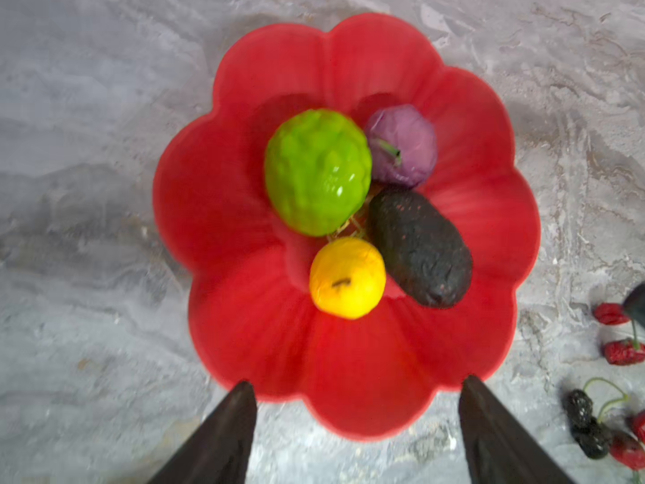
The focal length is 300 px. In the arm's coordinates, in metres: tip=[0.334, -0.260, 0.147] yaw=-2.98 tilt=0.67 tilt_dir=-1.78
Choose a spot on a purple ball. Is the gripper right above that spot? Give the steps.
Purple ball: pixel (399, 132)
Spot straight below the gripper: (305, 329)
Error right in the image: about 0.053 m
Error up in the image: about 0.121 m
Image right, in the arm's axes = (cos(yaw), sin(yaw)) = (cos(-2.98), sin(-2.98)) = (-0.987, -0.161)
Image up, in the arm's axes = (-sin(yaw), cos(yaw)) = (0.161, -0.987)
Move = error right * image right + error up * image up = 0.053 * (-0.987, -0.161) + 0.121 * (0.161, -0.987) = (-0.033, -0.128) m
Goal = tip + move = (0.334, -0.260) + (-0.033, -0.128) = (0.301, -0.388) m
Distance to move = sqrt((-0.033)^2 + (-0.128)^2) = 0.132 m
Lined up (within 0.02 m)? 0.132 >= 0.02, so no
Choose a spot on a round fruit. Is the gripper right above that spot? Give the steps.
Round fruit: pixel (316, 157)
Spot straight below the gripper: (305, 329)
Error right in the image: about -0.005 m (measured in the arm's xy plane; from this camera angle, the point appears right of the landing spot)
Error up in the image: about 0.094 m
Image right, in the arm's axes = (cos(yaw), sin(yaw)) = (cos(-2.98), sin(-2.98)) = (-0.987, -0.161)
Image up, in the arm's axes = (-sin(yaw), cos(yaw)) = (0.161, -0.987)
Move = error right * image right + error up * image up = -0.005 * (-0.987, -0.161) + 0.094 * (0.161, -0.987) = (0.020, -0.092) m
Goal = tip + move = (0.334, -0.260) + (0.020, -0.092) = (0.354, -0.352) m
Distance to move = sqrt(0.020^2 + (-0.092)^2) = 0.094 m
Lined up (within 0.02 m)? 0.094 >= 0.02, so no
